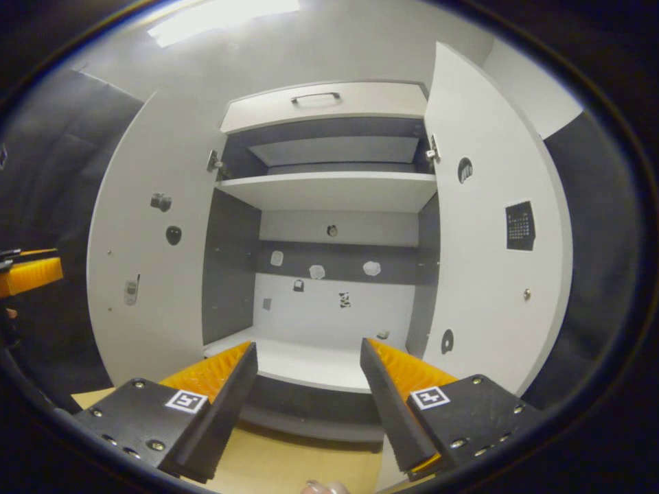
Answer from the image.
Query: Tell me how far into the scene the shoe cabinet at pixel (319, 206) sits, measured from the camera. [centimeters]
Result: 58.1 cm.
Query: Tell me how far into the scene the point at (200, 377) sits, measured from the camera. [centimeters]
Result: 8.1 cm.
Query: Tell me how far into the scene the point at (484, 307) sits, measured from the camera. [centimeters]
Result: 16.4 cm.
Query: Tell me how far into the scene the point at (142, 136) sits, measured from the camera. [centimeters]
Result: 23.0 cm.
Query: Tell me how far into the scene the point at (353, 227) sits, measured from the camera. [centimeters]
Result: 62.0 cm.
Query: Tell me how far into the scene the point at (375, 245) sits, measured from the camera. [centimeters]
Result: 60.4 cm.
